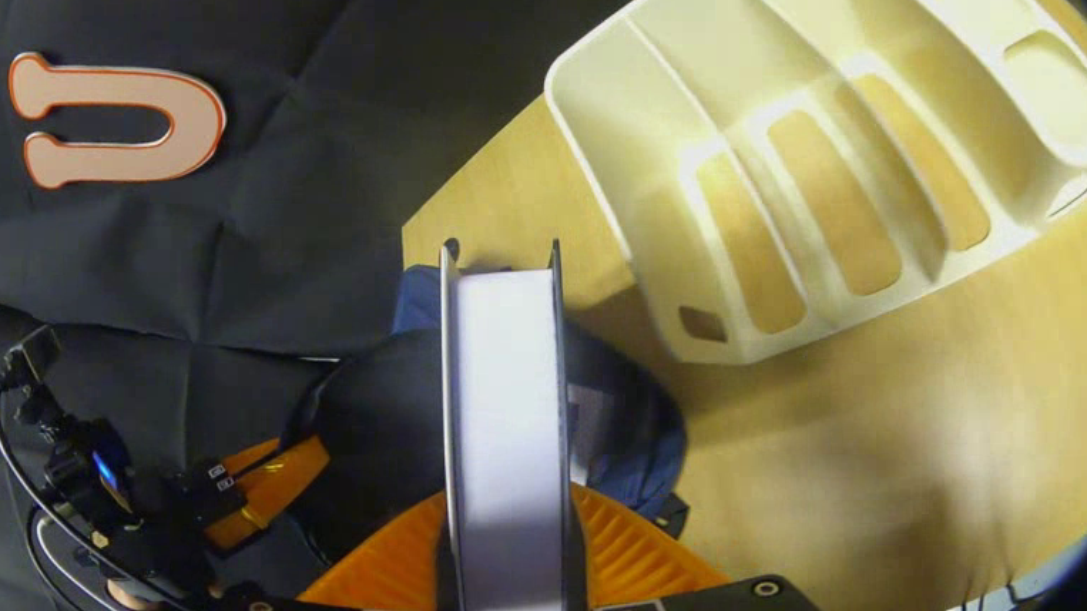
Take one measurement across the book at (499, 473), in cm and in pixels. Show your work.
Physical span ≈ 3.1 cm
Opposite edges: (447, 477), (569, 470)
Apparent span = √((569 - 447)² + (477 - 470)²) = 122 px
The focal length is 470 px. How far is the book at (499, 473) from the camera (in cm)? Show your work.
Depth = focal length · physical span / apparent span = 470 · 3.1 / 122 = 11.9 cm
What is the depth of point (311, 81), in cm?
41.3
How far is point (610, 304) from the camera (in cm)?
46.9
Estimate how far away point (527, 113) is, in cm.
55.9
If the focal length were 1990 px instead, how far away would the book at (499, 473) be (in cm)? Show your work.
Depth = focal length · physical span / apparent span = 1990 · 3.1 / 122 = 50.6 cm
